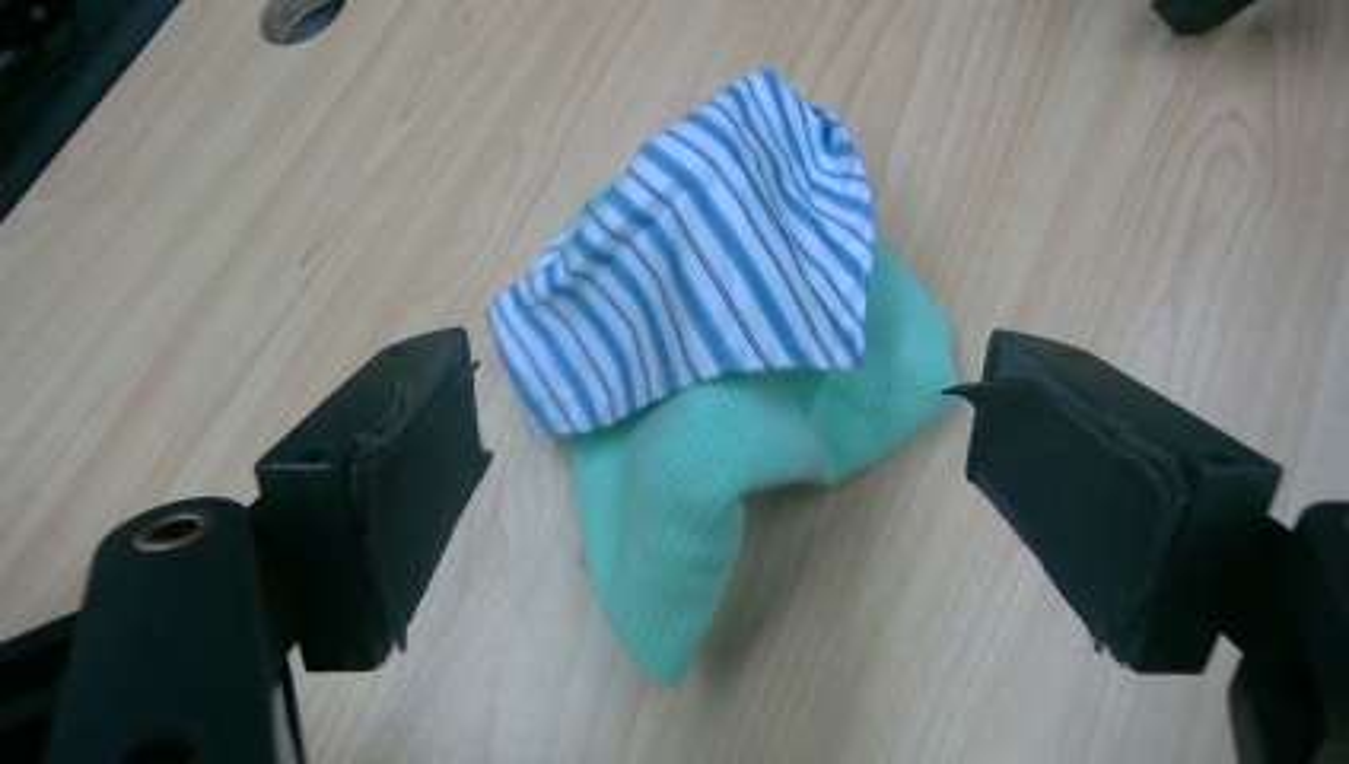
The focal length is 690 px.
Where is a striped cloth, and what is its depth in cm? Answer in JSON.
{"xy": [695, 284], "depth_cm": 17.1}
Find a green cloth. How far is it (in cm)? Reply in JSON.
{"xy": [774, 428], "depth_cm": 16.3}
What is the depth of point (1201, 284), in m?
0.20
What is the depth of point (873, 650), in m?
0.19
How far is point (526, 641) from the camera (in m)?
0.21
